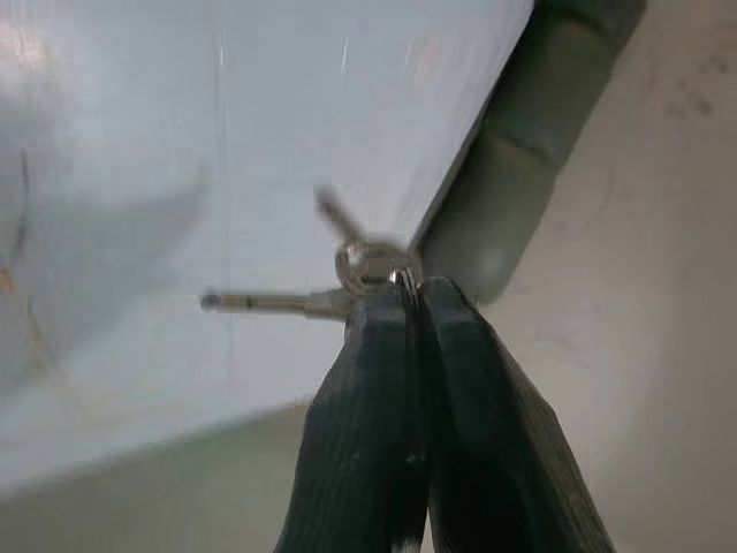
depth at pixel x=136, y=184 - 18.9 centimeters
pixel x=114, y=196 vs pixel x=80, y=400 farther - pixel x=80, y=400
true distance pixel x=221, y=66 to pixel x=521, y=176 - 82.3 centimeters
